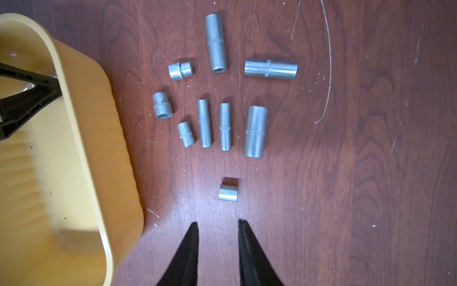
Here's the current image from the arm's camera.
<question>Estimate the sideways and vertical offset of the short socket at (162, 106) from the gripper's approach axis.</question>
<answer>0.063 meters left, then 0.043 meters up</answer>
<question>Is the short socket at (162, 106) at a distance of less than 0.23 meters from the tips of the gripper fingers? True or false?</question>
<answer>True</answer>
